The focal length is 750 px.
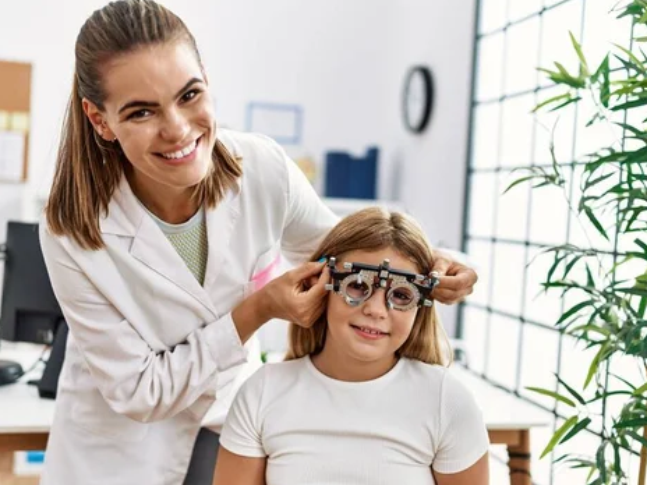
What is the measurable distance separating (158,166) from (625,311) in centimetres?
91

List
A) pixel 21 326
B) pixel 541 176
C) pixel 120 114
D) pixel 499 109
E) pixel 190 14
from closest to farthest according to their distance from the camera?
pixel 120 114
pixel 541 176
pixel 21 326
pixel 499 109
pixel 190 14

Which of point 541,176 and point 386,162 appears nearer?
point 541,176

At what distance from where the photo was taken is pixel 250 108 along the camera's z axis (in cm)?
408

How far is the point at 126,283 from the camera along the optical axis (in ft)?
4.63

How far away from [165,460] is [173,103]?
0.72m

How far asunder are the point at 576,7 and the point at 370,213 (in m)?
1.67

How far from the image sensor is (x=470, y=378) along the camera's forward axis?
233 centimetres

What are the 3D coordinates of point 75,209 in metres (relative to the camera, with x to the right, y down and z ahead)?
(-0.44, -0.06, 1.34)

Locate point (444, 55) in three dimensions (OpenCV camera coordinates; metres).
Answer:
(0.59, -0.91, 3.68)

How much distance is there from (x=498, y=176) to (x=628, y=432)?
1.93 m

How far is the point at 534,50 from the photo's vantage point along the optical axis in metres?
3.01

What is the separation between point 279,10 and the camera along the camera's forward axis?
13.5ft

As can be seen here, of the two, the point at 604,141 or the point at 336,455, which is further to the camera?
the point at 604,141

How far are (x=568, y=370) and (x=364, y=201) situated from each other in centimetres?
159

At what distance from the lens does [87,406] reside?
1.47 m

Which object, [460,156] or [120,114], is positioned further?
[460,156]

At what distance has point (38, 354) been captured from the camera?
248 centimetres

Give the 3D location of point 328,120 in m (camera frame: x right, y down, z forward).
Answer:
(0.03, -0.69, 4.23)

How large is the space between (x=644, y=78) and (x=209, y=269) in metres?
0.87

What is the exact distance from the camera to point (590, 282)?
1.51 meters

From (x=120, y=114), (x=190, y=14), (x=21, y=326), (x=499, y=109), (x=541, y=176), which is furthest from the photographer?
(x=190, y=14)

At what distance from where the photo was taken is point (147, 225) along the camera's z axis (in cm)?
141
